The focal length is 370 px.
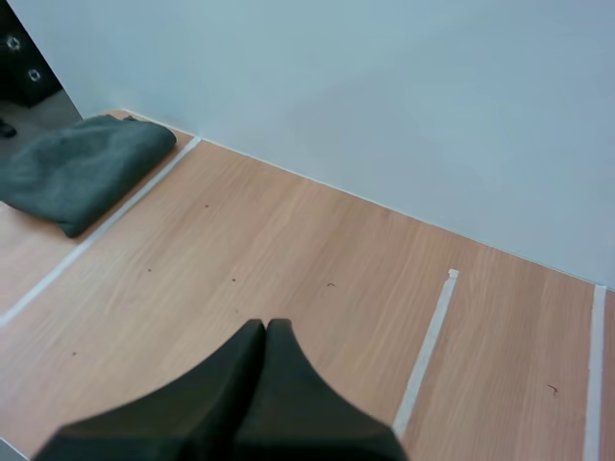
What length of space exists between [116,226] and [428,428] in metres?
0.459

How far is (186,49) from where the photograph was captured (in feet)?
1.582

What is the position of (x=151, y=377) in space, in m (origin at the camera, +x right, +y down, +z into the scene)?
(-0.169, 0.152, 0.388)

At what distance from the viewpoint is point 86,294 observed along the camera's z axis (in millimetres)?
449

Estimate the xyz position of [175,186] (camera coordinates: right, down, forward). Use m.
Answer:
(-0.204, -0.070, 0.556)

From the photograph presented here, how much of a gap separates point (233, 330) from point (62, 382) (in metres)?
0.183

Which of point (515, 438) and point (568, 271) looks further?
point (568, 271)

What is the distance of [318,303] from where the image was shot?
0.438m

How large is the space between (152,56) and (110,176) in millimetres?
181

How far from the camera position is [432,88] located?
1.195 ft

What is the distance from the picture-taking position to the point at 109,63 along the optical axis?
0.586 metres

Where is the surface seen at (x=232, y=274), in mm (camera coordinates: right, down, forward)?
(-99, 51, 464)

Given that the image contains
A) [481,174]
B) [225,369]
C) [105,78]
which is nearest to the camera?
[225,369]

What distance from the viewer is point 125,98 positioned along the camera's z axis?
2.102 feet

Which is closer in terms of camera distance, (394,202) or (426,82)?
(426,82)

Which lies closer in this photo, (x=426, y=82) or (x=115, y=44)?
(x=426, y=82)

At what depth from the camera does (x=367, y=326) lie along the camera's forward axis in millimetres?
420

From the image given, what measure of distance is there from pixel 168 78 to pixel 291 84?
0.217 meters

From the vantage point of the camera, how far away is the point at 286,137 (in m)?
0.519

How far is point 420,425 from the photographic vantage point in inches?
14.05

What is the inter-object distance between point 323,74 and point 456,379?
35.7 cm

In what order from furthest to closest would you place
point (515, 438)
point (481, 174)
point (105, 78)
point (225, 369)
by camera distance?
1. point (105, 78)
2. point (481, 174)
3. point (515, 438)
4. point (225, 369)

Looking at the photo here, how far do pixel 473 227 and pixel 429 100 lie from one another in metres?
0.183
